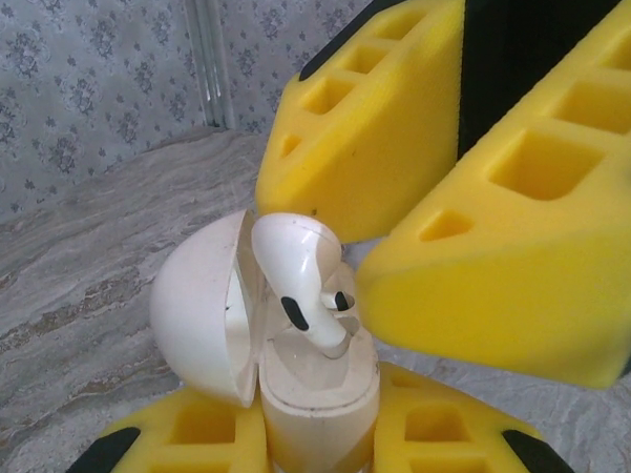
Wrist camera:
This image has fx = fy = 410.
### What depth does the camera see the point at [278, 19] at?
The camera is 636 millimeters from the point at [278, 19].

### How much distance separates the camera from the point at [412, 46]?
I'd estimate 74 millimeters.

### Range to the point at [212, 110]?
Somewhere near 766 millimeters.

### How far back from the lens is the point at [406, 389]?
73 millimeters, roughly.

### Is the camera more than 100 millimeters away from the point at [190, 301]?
No

